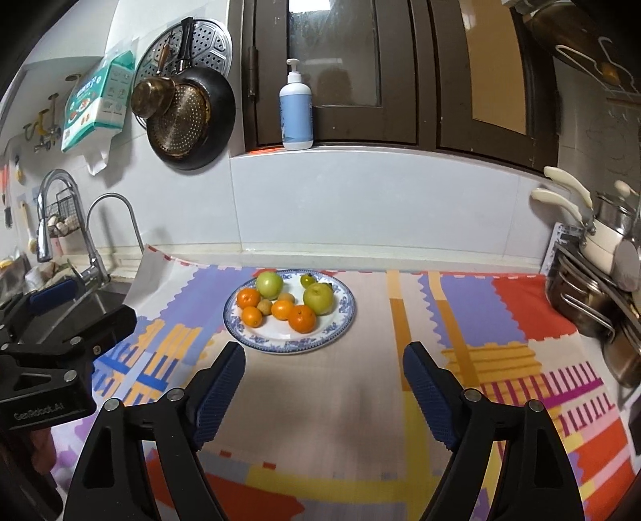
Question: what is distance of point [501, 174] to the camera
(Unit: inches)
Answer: About 14.3 inches

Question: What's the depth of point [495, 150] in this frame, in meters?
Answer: About 0.391 meters

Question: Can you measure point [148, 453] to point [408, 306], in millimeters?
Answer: About 449 millimeters

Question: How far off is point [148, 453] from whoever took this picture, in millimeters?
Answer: About 173 millimeters

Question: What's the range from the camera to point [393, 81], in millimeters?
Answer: About 363 millimeters

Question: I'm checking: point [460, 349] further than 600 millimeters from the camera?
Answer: No

